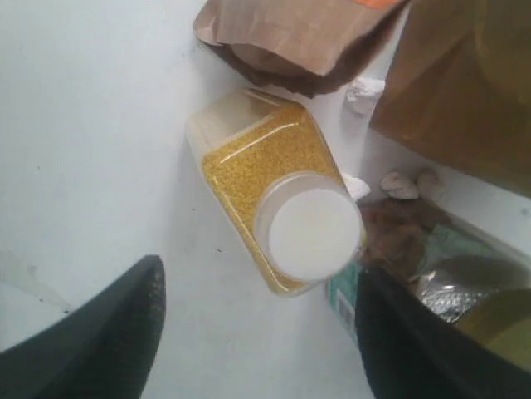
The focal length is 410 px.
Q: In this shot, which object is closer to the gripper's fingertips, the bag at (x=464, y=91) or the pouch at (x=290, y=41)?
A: The pouch.
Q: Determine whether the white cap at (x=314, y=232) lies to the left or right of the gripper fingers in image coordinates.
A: Right.
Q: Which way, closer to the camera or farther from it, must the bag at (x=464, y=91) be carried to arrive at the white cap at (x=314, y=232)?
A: Closer.
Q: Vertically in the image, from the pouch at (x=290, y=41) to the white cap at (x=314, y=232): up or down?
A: Down.
